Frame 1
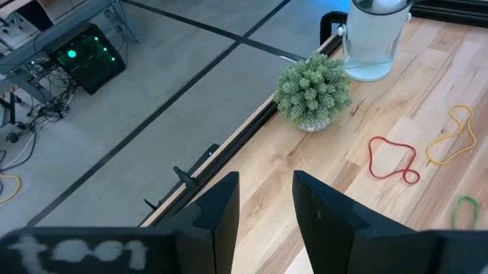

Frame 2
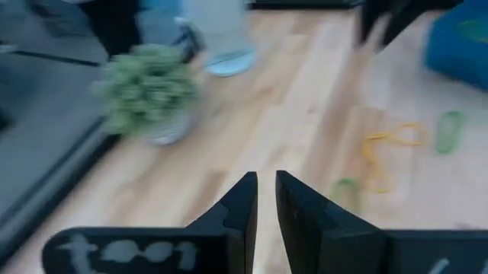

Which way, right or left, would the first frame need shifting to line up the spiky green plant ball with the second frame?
left
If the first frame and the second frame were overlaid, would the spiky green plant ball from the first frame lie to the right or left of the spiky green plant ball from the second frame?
right
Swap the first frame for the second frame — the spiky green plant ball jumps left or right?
left
